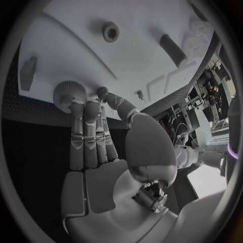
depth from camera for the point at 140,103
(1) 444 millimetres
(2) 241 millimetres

(2) 241 millimetres

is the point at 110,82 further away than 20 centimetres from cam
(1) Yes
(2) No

(2) No

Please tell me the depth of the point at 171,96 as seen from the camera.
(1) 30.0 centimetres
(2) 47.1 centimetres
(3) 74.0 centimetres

(1) 30.0 centimetres

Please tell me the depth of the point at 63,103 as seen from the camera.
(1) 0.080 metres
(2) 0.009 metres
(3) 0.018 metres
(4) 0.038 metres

(1) 0.080 metres

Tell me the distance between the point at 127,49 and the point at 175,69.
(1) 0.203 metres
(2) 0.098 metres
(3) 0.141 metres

(3) 0.141 metres

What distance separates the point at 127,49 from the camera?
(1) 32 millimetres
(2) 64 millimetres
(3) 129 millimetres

(2) 64 millimetres

